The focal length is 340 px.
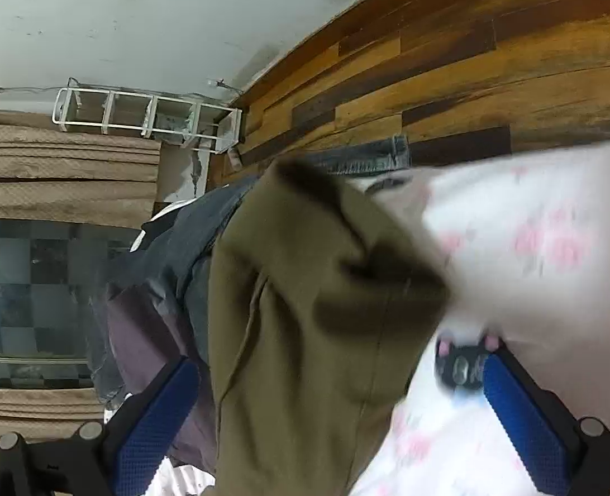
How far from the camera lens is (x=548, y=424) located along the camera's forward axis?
0.188 feet

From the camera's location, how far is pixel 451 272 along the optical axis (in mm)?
133

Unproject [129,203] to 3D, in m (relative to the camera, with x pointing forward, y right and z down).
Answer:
(1.720, -0.978, -0.248)

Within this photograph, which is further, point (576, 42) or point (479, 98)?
point (479, 98)

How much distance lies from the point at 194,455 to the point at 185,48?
1.277 meters

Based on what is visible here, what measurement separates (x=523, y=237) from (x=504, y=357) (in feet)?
0.153

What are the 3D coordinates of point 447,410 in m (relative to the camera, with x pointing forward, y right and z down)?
(0.122, 0.058, 0.068)

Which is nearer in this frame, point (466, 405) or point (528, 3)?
point (466, 405)

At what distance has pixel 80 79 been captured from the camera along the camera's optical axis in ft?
3.720

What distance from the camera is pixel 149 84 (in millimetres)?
1309

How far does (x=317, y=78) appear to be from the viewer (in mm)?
1175

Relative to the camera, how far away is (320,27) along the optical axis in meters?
1.009

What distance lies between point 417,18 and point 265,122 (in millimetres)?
908

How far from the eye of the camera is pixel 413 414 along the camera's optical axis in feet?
0.449

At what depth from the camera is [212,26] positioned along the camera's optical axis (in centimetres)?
96.6

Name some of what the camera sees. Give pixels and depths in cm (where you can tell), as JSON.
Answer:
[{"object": "sleeve", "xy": [305, 300]}, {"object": "wooden floor", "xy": [517, 47], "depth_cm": 53.3}, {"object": "white rack", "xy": [143, 115], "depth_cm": 161.9}]

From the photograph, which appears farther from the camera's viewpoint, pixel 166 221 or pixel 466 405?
pixel 166 221

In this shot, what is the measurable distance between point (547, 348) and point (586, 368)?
0.017 meters
